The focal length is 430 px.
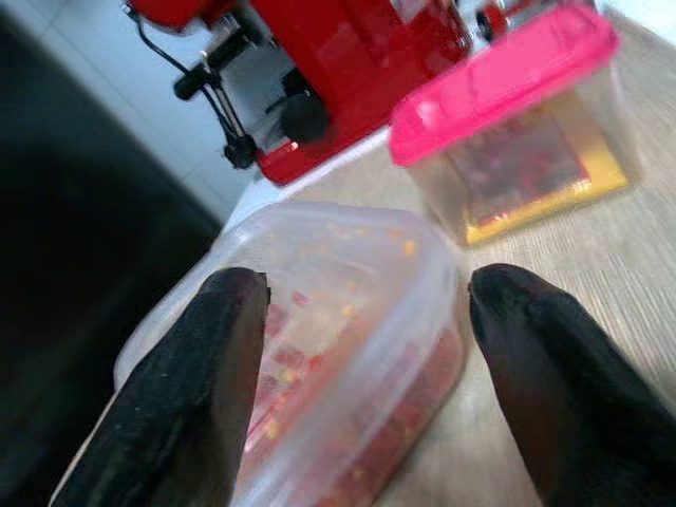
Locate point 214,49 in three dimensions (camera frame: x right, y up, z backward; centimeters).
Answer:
(-13.6, 22.1, -47.3)

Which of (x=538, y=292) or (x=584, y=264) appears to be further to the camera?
(x=584, y=264)

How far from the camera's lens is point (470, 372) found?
0.151m

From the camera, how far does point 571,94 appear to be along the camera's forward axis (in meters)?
0.170

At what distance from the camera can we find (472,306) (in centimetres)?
9.6

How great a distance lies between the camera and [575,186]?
0.183 metres

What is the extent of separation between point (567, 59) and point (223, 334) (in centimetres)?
16.0

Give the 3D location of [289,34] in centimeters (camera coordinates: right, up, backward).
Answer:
(-4.4, 20.0, -39.9)

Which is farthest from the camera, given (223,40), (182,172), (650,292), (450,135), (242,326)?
(182,172)

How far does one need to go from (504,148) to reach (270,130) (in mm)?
428

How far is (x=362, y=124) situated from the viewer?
1.421 ft

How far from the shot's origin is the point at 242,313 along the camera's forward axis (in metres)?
0.076

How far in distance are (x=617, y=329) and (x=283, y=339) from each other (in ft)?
0.499

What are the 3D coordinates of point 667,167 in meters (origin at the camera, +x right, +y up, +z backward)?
(0.129, 0.031, -0.165)

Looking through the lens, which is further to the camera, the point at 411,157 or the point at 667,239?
the point at 411,157

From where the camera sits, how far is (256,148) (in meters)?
0.561

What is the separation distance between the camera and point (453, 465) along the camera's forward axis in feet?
0.446

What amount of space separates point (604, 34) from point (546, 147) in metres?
0.049

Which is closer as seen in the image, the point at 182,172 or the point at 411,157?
the point at 411,157

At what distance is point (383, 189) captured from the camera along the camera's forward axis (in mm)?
306

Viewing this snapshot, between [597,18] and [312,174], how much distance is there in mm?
331

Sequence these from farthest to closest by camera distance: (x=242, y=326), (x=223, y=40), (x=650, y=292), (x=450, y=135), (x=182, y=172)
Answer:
(x=182, y=172), (x=223, y=40), (x=450, y=135), (x=650, y=292), (x=242, y=326)

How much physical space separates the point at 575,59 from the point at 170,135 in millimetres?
737
